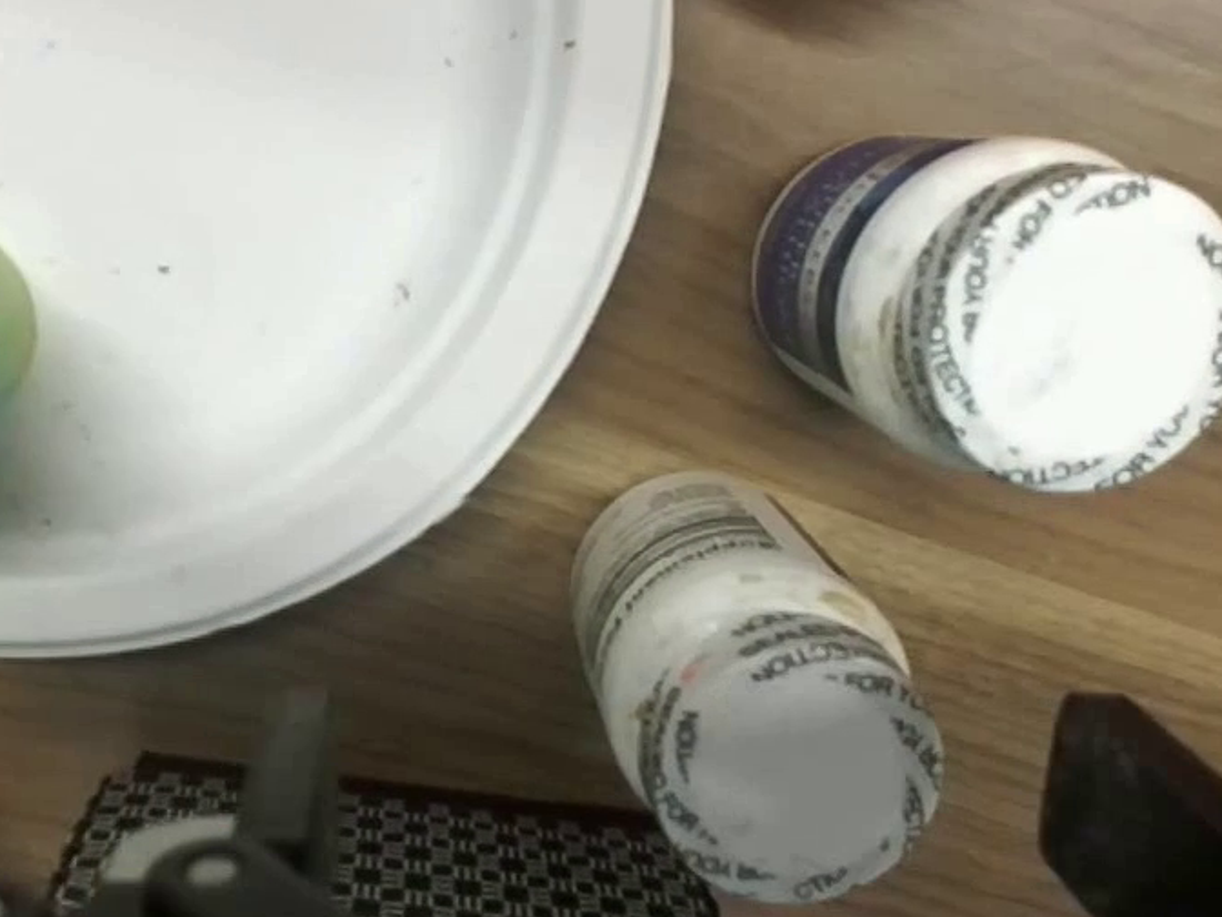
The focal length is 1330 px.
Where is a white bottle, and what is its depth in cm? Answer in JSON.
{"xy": [755, 694], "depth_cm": 17.5}
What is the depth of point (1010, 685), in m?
0.27
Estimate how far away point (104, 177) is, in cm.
23.7
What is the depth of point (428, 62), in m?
0.23
